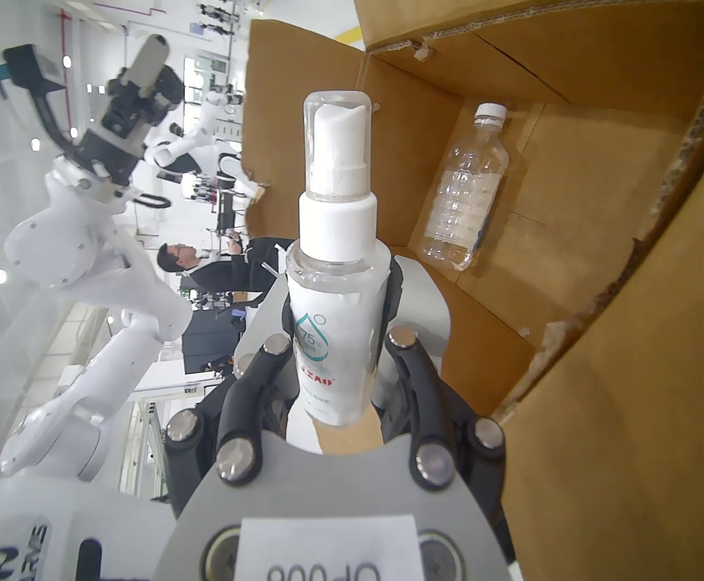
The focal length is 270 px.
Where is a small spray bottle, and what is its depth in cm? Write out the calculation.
Pixel: (338, 263)
Opposite edges: (289, 252), (389, 263)
Span in pixels = √((389 − 289)² + (263 − 252)²) = 101 px
Real span ≈ 3.8 cm
Depth = focal length × real span / span in pixels = 270 × 3.8 / 101 = 10.2 cm
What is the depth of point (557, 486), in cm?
9.6
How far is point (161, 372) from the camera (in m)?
5.639
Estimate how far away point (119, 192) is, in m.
0.291
